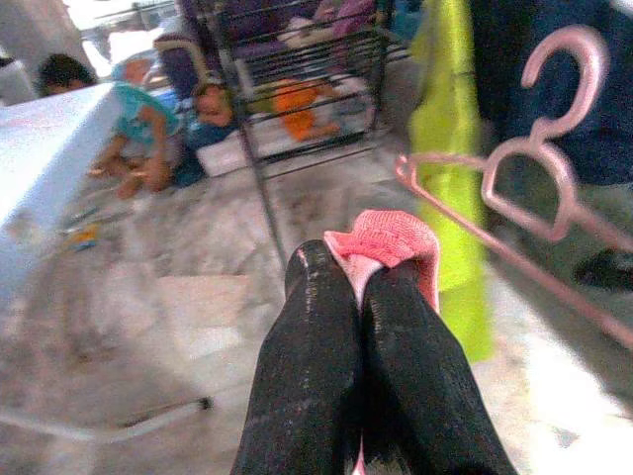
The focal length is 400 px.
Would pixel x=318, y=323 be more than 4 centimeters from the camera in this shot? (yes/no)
yes
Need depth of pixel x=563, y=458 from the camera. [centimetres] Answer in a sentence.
The camera is 75.7 centimeters from pixel x=563, y=458.
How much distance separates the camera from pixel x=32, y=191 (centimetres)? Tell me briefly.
36.2 centimeters, roughly.
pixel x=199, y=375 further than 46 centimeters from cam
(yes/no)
yes
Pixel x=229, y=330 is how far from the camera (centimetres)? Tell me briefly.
Roughly 110.8 centimeters from the viewpoint.
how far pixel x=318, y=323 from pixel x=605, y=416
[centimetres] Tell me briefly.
Looks like 98.9 centimeters.
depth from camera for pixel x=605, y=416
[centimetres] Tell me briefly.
Looks like 79.7 centimeters.
